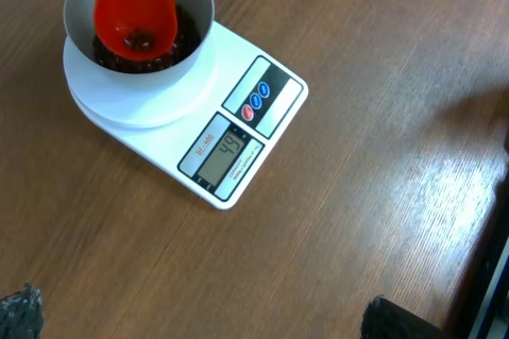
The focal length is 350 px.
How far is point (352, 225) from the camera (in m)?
0.326
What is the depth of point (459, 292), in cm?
31.5
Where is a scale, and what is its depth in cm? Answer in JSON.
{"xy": [203, 122], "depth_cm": 32.1}
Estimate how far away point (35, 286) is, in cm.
30.9
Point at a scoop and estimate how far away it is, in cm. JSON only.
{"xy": [125, 17], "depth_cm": 24.6}
